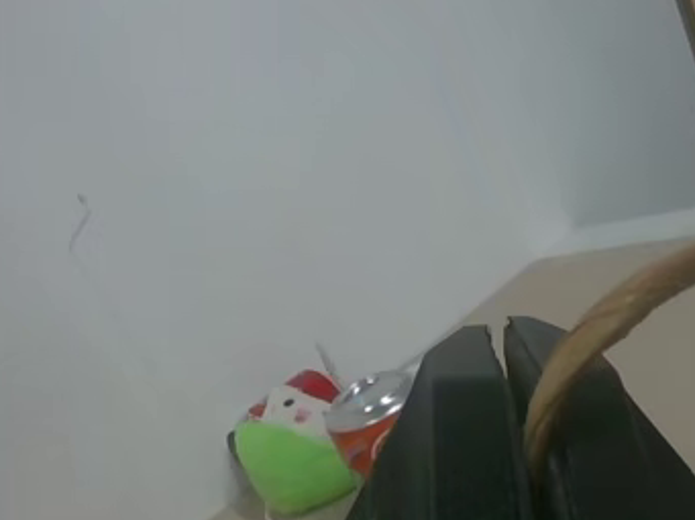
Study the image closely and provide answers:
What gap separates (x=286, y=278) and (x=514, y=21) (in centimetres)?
42.5

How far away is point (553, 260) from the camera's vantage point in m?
0.851

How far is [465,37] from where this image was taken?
859 millimetres

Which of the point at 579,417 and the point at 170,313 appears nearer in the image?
the point at 579,417

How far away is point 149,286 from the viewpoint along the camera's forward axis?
623 millimetres

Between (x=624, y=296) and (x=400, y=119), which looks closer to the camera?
(x=624, y=296)

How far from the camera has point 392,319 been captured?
0.754 metres

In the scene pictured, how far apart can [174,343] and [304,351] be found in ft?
0.380

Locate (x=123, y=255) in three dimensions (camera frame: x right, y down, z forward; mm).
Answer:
(-164, -2, 617)

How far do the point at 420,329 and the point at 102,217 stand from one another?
1.015 ft

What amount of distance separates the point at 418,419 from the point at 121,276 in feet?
1.868

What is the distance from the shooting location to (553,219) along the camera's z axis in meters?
0.900

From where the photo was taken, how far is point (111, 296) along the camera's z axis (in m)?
0.606

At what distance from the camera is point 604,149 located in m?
0.971

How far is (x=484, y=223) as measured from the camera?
83.9 cm

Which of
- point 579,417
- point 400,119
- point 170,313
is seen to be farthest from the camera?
point 400,119

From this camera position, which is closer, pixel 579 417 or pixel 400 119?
pixel 579 417

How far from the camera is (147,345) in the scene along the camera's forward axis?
24.15 inches

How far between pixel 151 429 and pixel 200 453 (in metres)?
0.043

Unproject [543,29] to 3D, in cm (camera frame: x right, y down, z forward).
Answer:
(22.6, -26.6, 93.2)

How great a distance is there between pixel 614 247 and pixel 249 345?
38.7 centimetres

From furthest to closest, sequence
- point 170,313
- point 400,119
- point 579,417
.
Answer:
1. point 400,119
2. point 170,313
3. point 579,417

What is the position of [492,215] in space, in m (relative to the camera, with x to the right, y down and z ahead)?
(0.153, -0.047, 0.846)
